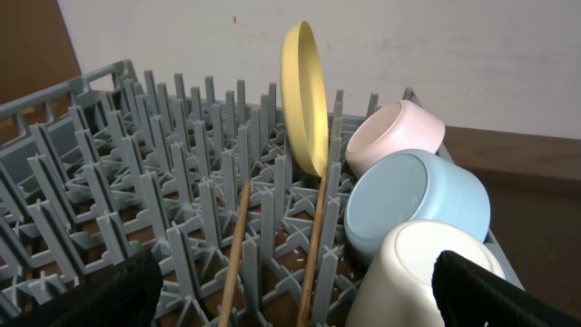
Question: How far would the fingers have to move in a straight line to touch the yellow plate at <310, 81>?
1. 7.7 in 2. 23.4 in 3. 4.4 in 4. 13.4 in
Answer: 4

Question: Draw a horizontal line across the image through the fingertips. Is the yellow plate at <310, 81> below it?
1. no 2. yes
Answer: 1

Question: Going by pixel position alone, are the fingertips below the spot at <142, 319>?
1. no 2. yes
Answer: 1

